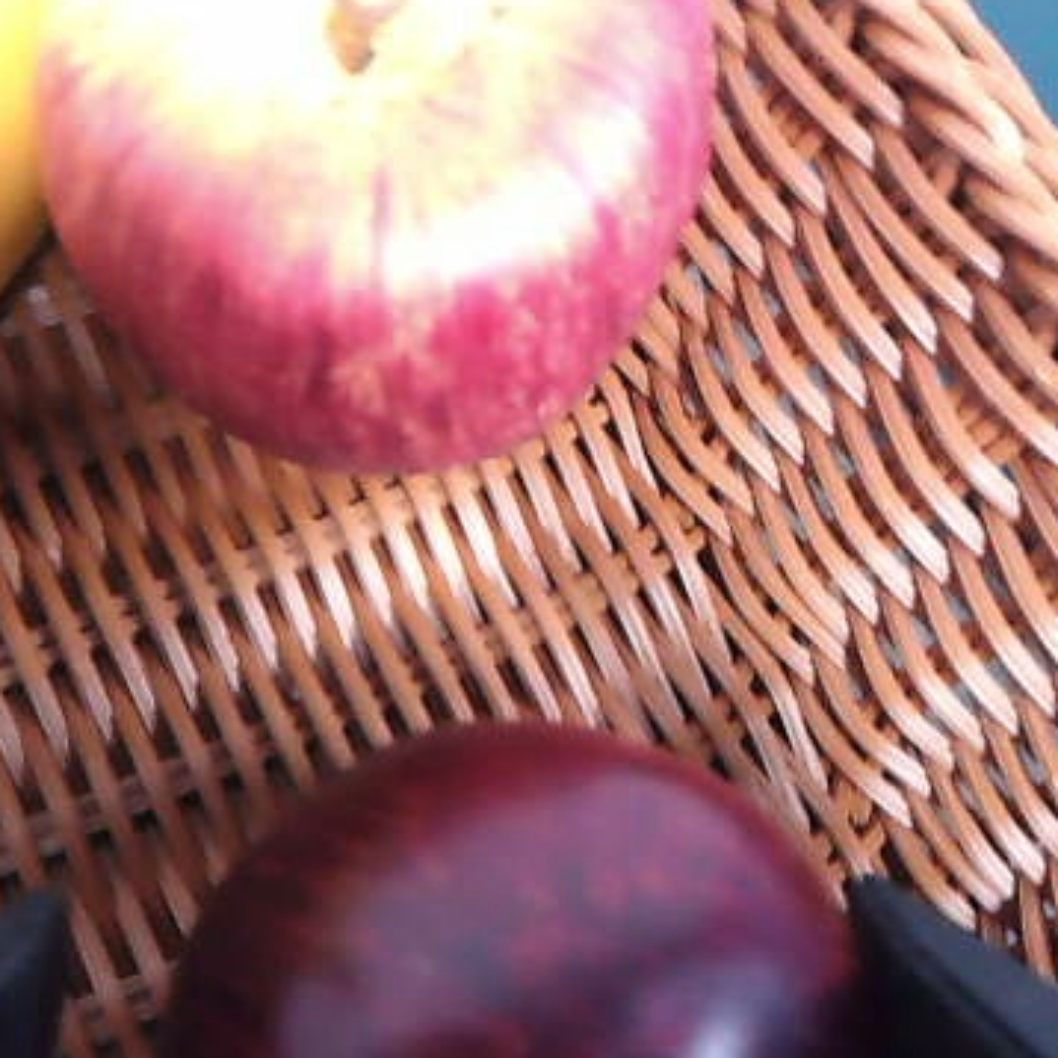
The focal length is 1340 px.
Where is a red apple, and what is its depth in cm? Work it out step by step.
Position in the image: (385, 155)
Edges: (45, 180), (704, 180)
Size in the image = 704 - 45 = 659 px
True size ≈ 6.3 cm
Depth = focal length * true size / size in the image = 1340 * 6.3 / 659 = 12.8 cm
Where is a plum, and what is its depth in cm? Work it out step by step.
Position in the image: (515, 1044)
Edges: (166, 1013), (864, 1013)
Size in the image = 864 - 166 = 698 px
True size ≈ 5.7 cm
Depth = focal length * true size / size in the image = 1340 * 5.7 / 698 = 10.9 cm
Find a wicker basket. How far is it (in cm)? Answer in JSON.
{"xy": [1032, 568], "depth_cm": 14.7}
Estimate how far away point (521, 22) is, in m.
0.119
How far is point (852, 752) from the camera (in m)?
0.170
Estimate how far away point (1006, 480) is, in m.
0.147
